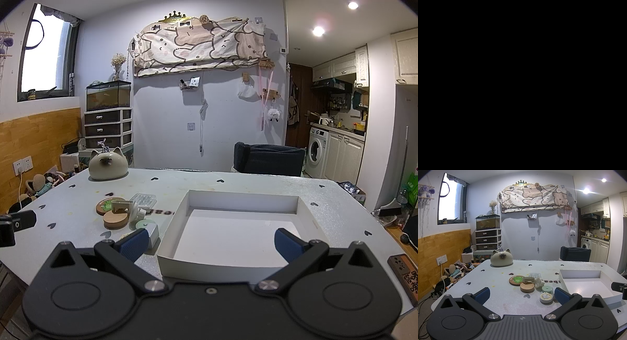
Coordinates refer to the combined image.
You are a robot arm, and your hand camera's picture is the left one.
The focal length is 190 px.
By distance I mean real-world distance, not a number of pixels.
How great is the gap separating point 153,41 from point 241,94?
759mm

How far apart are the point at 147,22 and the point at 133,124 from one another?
0.83 meters

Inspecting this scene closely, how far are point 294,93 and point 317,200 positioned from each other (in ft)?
9.98

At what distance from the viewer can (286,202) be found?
510 mm

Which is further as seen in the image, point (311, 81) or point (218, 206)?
point (311, 81)

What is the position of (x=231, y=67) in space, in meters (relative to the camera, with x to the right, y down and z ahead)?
(0.117, -0.763, 1.138)

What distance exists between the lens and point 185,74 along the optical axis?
1.19 metres

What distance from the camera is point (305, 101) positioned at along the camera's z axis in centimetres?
297.1

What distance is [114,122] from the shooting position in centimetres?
114.3

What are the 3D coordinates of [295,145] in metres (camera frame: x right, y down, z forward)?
(1.462, -0.636, 3.219)

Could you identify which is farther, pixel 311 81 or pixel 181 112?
pixel 311 81

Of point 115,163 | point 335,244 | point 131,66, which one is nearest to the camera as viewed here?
point 335,244

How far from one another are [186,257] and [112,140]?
1.13m

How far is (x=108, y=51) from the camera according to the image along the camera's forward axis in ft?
3.69

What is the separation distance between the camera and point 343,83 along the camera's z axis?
2161 mm

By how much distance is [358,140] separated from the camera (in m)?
1.65

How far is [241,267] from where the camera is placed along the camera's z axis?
0.27m
